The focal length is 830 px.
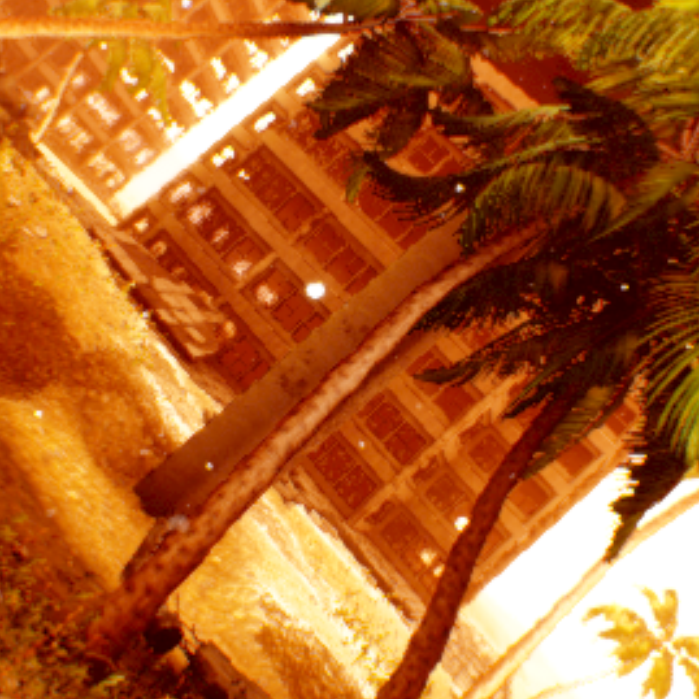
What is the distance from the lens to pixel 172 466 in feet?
65.3

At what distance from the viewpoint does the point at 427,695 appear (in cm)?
2406

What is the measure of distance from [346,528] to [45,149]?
28048 millimetres

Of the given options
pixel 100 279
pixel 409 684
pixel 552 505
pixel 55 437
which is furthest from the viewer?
pixel 552 505

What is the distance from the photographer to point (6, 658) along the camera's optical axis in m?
5.94

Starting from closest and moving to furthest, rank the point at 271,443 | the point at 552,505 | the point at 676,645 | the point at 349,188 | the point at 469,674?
1. the point at 271,443
2. the point at 349,188
3. the point at 469,674
4. the point at 552,505
5. the point at 676,645

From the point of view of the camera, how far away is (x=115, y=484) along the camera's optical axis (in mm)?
19946

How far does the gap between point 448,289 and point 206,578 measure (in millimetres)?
12018

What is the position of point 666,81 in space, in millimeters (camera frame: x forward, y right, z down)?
(10388, 3966, -3360)

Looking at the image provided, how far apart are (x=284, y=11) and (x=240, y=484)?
6575 centimetres

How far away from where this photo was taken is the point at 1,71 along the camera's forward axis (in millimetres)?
24990

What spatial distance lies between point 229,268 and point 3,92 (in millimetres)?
14664

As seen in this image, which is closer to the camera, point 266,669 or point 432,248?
point 266,669

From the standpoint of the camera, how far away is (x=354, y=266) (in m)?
44.4

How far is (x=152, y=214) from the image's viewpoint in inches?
1733

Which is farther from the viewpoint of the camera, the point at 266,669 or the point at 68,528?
the point at 266,669

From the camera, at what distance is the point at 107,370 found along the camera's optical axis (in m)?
21.7

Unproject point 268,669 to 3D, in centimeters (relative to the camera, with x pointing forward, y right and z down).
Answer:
(1765, -171, 672)

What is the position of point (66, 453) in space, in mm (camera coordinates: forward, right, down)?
(17593, -6005, 2190)

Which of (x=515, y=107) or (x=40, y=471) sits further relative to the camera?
(x=515, y=107)

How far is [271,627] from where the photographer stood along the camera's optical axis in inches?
741

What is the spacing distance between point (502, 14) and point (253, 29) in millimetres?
5934

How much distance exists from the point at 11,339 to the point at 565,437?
1241 centimetres
